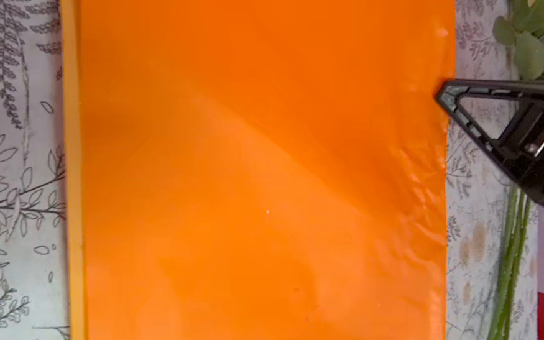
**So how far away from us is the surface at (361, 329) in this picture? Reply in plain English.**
Looking through the camera, the surface at (361, 329) is about 27.6 cm away.

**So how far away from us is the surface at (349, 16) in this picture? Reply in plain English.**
Looking through the camera, the surface at (349, 16) is about 25.3 cm away.

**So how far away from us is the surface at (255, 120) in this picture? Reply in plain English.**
Looking through the camera, the surface at (255, 120) is about 20.3 cm away.

